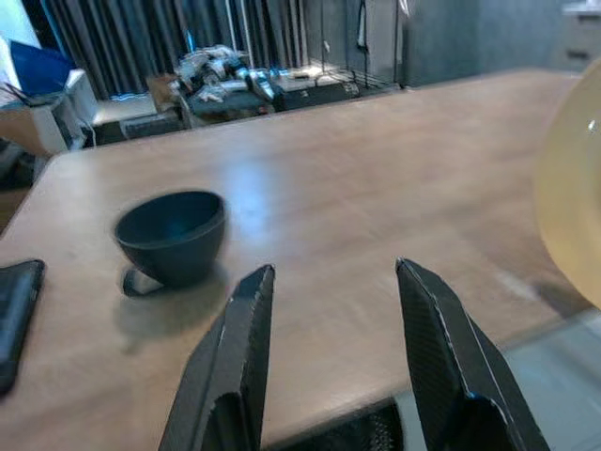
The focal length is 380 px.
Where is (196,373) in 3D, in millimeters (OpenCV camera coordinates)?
(-19, 27, 68)

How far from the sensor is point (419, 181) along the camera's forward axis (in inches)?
19.92

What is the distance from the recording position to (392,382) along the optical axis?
10.19 inches

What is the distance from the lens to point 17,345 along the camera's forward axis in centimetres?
29.5

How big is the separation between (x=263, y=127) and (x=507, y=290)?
0.59 m

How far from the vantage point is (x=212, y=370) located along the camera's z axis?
0.225 ft

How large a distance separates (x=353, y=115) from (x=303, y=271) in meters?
0.52

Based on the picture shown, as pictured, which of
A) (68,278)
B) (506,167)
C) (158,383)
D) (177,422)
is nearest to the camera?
(177,422)

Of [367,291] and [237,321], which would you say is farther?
[367,291]

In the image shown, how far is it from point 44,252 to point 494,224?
499mm

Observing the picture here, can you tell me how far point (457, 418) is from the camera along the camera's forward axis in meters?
0.07

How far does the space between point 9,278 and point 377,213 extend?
1.224 feet

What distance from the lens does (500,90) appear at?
2.855 feet

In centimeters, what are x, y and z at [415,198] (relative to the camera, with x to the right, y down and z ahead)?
(13.6, -3.1, 47.0)

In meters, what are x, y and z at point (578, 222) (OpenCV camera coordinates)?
(0.226, -0.001, 0.314)

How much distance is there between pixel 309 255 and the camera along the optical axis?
388mm

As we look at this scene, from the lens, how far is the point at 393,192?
48.9cm

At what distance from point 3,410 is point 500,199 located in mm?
501

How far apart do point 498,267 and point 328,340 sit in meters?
0.17

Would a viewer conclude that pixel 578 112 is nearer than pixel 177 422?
No

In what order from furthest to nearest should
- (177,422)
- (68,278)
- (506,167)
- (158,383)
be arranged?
(506,167), (68,278), (158,383), (177,422)

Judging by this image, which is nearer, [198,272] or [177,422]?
[177,422]

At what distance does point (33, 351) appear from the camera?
302 mm
